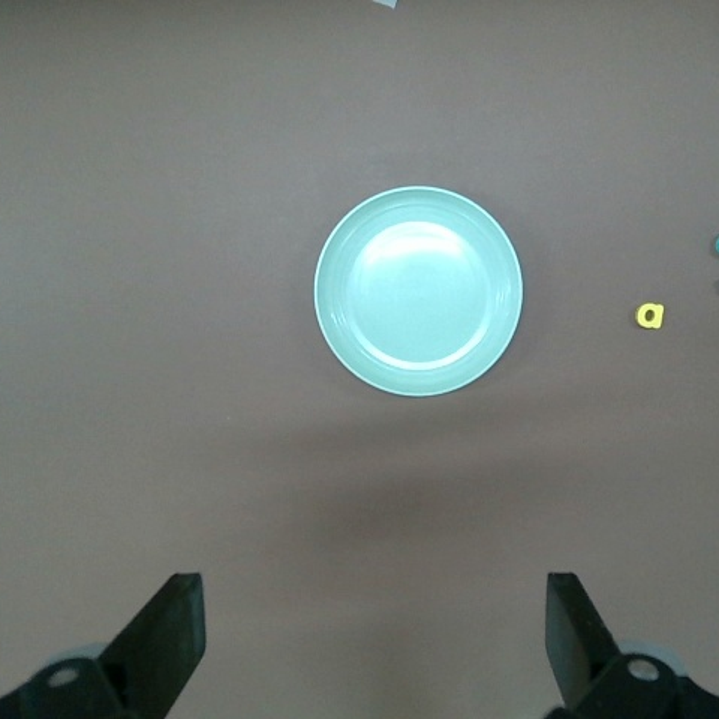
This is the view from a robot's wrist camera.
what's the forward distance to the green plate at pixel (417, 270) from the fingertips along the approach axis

41.5 cm.

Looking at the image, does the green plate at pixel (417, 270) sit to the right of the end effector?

Yes.

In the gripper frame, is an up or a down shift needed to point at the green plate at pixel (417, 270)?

Up.

